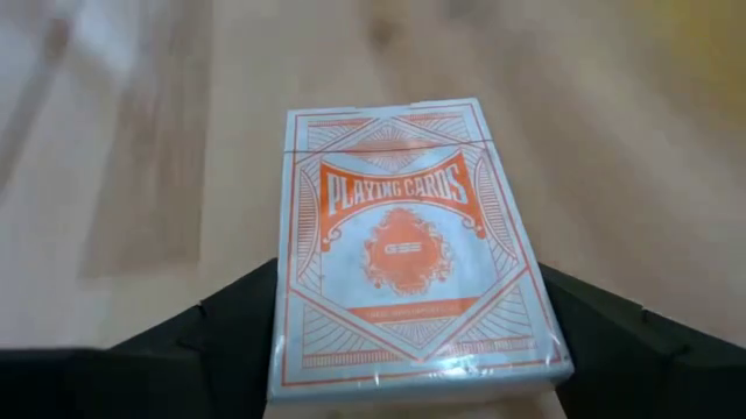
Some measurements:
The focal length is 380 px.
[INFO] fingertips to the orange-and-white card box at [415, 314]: 0.028 m
